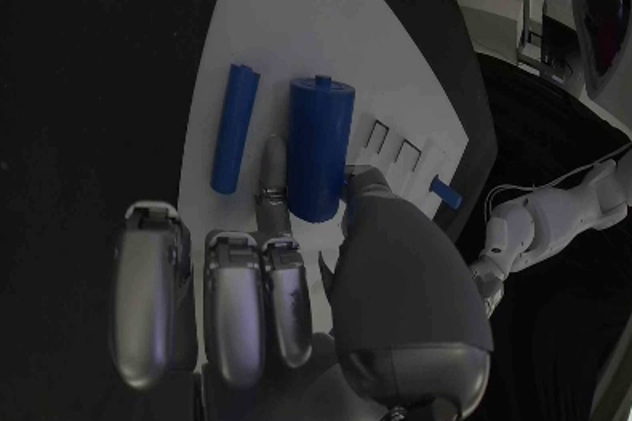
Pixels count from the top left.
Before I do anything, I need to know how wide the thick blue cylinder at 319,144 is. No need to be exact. approximately 32 millimetres
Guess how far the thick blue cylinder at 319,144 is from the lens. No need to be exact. approximately 107 millimetres
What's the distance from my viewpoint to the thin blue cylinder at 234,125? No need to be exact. approximately 93 millimetres
